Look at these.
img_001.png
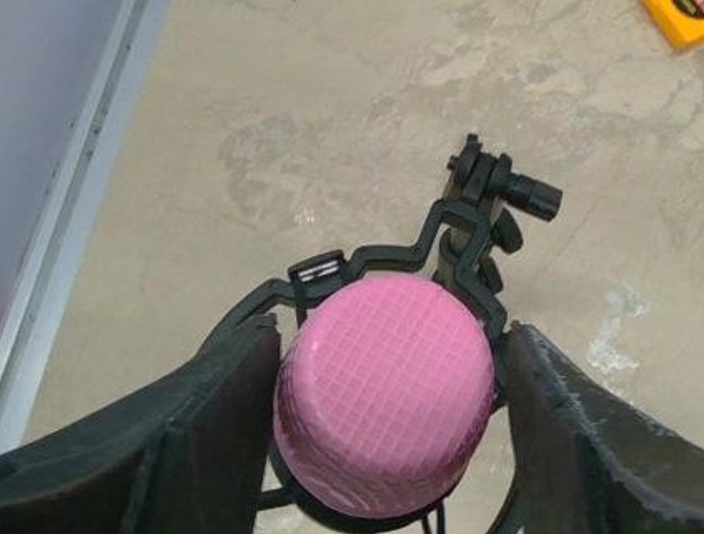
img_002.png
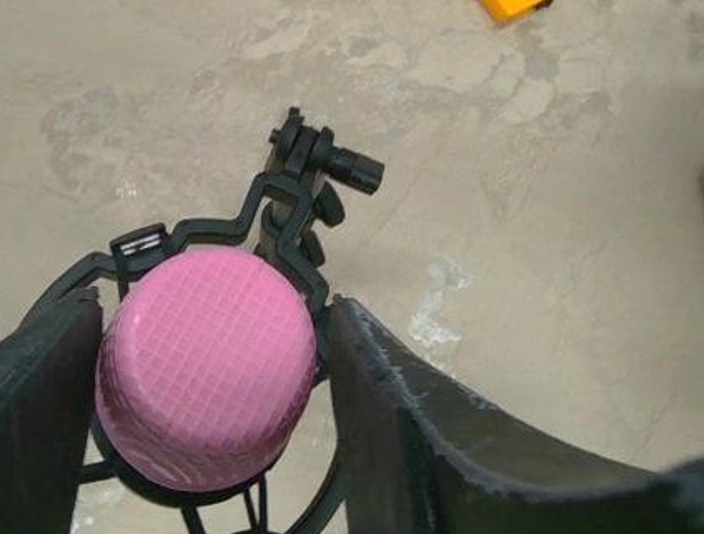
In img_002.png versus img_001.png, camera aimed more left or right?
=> right
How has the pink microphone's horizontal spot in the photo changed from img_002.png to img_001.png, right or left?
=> right
